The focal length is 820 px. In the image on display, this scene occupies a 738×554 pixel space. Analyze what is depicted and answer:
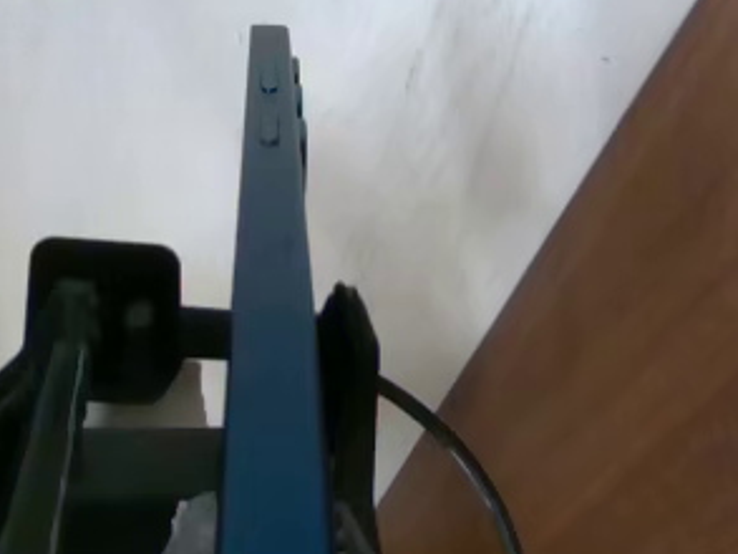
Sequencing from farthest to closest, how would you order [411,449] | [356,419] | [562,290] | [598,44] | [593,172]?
[411,449] → [562,290] → [593,172] → [598,44] → [356,419]

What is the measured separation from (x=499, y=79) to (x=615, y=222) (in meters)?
0.13

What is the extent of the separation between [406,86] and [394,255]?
14.5cm

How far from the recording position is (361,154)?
0.44 m

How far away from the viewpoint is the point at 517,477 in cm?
64.3

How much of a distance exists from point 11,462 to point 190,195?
0.858ft

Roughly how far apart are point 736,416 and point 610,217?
0.439 feet

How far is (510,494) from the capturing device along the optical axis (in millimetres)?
654

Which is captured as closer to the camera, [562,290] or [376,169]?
[376,169]

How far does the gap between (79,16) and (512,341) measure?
0.41m

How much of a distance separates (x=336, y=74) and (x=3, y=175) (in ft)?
0.54

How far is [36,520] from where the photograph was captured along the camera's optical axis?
0.13m

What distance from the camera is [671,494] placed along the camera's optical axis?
492mm

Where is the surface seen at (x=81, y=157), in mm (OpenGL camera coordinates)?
(-136, 57, -374)

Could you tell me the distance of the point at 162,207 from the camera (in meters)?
0.42

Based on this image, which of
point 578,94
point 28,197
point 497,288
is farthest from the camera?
point 497,288

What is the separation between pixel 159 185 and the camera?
0.41 metres

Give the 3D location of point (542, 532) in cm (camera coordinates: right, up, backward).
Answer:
(12.4, -18.5, -61.9)

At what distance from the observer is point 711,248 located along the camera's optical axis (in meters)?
0.44

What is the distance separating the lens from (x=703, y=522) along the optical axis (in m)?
0.47

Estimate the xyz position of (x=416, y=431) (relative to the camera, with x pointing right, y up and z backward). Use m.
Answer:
(0.042, -0.144, -0.779)

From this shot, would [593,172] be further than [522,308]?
No

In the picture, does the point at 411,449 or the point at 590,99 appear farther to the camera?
the point at 411,449
